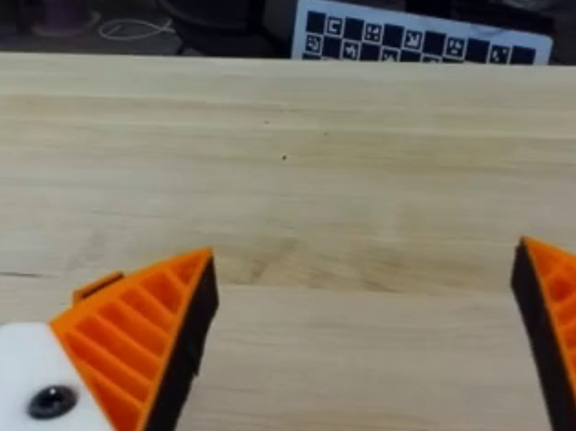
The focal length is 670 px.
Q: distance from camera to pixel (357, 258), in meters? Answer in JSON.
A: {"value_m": 0.428}
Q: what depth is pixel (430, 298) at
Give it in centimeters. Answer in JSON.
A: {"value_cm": 39.5}
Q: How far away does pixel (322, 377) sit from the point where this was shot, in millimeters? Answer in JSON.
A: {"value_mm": 357}
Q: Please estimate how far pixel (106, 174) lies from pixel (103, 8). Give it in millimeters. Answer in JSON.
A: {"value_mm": 2918}
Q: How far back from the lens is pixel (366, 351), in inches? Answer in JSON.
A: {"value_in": 14.5}
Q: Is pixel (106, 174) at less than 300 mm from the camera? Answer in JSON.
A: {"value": false}
